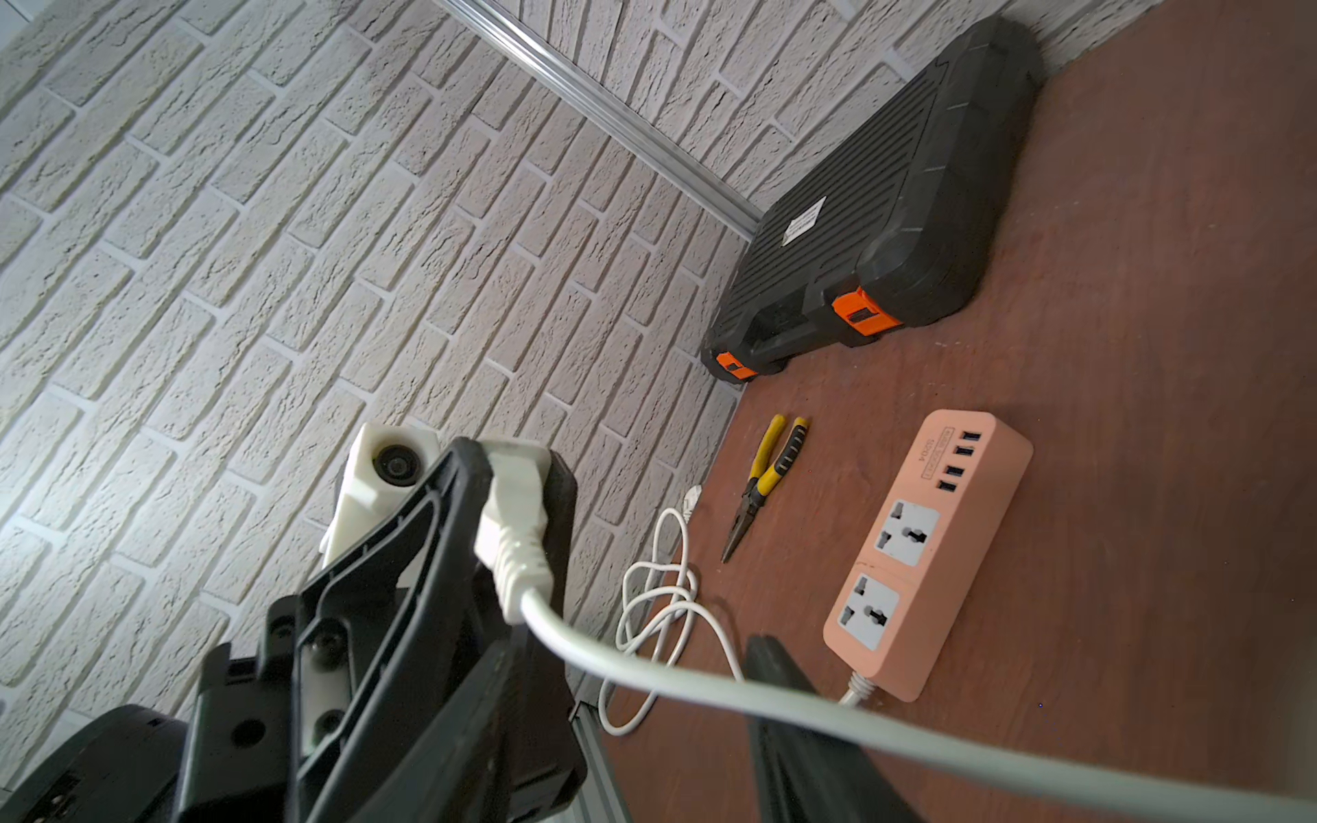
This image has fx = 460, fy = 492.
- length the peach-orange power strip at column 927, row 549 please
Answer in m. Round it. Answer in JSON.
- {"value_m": 0.16}
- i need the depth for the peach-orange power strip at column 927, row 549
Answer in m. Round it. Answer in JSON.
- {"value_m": 0.26}
